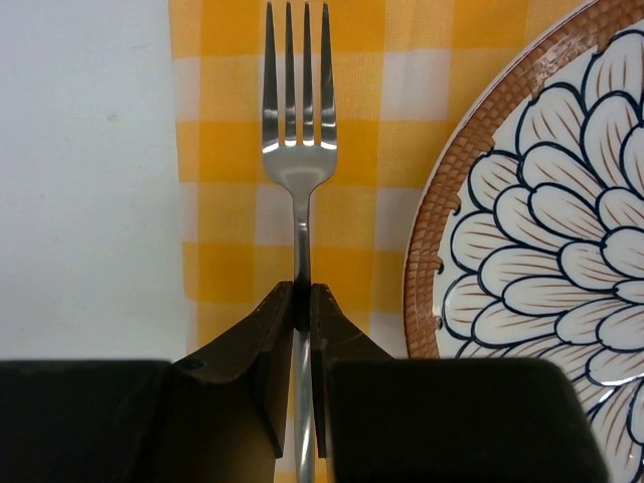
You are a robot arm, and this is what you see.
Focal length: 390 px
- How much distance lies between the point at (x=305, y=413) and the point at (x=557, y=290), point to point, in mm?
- Around 108 mm, point to point.
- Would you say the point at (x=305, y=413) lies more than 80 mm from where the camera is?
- Yes
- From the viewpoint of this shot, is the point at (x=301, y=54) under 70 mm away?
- No
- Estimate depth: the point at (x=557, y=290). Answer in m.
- 0.146 m or so.
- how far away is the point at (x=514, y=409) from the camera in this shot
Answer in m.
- Somewhere near 0.031 m.
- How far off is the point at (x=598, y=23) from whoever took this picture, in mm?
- That's 111 mm.
